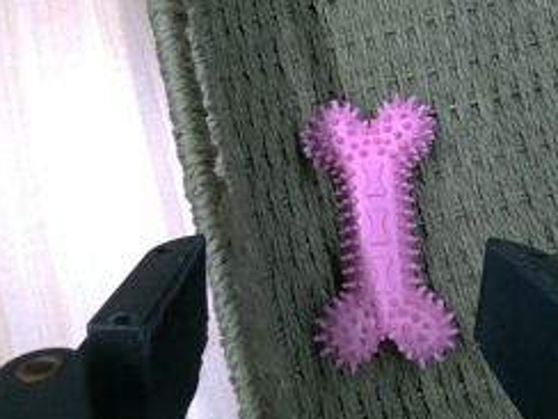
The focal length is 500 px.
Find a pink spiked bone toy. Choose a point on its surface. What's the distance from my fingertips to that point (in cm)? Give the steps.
Where the fingertips would meet: pixel (333, 271), depth ≈ 11.2 cm
Pink spiked bone toy: pixel (367, 152), depth ≈ 21.2 cm
Ahead = object depth - fingertip depth = 21.2 - 11.2 = 10.0 cm
Right of the fingertips ≈ 2.3 cm
Down from the fingertips ≈ -4.4 cm
Straight-line distance = √(ahead² + right² + down²) = √(10.0² + 2.3² + (-4.4)²) = 11.2 cm
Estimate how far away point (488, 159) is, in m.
0.236
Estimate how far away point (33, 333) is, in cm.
24.8
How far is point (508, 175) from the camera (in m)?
0.234
